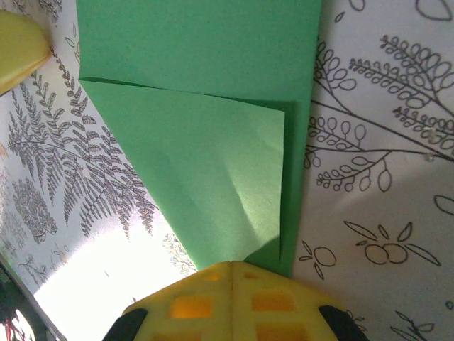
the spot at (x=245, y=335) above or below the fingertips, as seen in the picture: below
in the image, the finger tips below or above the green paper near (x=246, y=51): below
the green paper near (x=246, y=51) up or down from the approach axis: up
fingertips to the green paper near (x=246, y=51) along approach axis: 0.7 centimeters
